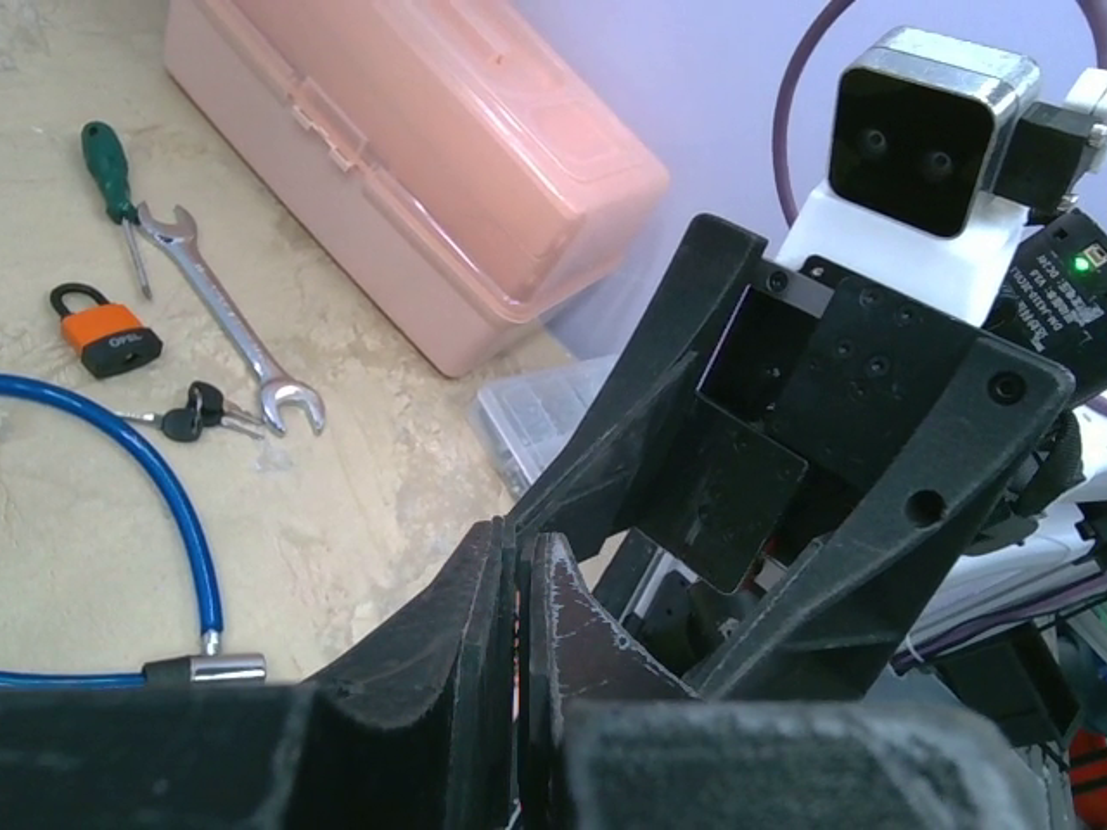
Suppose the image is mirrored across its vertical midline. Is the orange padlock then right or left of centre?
right

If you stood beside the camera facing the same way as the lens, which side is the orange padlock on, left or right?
left

